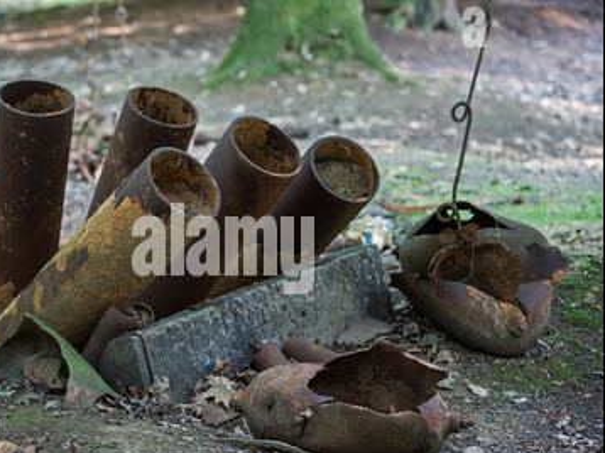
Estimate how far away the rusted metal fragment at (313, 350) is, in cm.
420.3
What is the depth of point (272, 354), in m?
4.098
